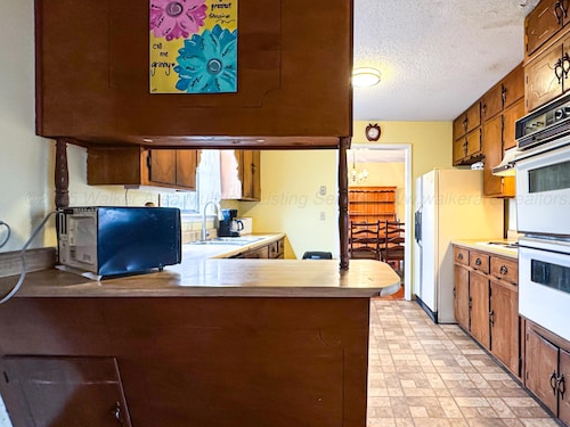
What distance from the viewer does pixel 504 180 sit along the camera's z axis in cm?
322

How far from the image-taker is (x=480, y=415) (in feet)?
6.50

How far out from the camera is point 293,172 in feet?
15.7

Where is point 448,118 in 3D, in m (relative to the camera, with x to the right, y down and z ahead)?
(1.95, -1.13, 4.24)

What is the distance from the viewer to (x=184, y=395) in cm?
137

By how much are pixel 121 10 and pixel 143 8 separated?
84mm

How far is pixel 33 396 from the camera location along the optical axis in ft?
4.66

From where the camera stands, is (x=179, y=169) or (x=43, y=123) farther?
(x=179, y=169)

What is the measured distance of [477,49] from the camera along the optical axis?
240 centimetres

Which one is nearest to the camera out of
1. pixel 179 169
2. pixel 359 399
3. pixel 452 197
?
pixel 359 399

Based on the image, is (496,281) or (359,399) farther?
(496,281)

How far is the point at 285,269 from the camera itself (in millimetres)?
1434

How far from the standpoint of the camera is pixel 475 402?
2109mm

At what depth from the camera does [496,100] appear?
309cm

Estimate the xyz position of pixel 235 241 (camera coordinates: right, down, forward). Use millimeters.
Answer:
(-410, 237, 3216)

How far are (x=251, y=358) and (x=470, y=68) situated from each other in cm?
266

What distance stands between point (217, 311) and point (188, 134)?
2.21ft

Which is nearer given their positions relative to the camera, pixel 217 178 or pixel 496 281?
pixel 496 281

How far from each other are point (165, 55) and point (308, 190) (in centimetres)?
340

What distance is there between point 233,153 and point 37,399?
2725mm

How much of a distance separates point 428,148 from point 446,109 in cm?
62

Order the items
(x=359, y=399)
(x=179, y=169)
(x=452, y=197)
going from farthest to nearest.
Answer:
1. (x=452, y=197)
2. (x=179, y=169)
3. (x=359, y=399)

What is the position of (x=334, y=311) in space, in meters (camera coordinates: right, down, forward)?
(0.17, 0.32, 1.24)
